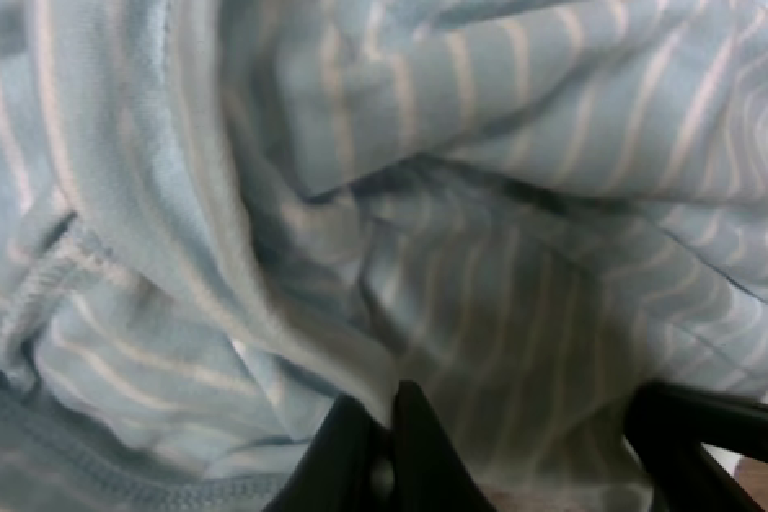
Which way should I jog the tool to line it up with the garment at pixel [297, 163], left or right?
Left.

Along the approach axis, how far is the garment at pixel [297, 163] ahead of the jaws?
Still 0.5 in.

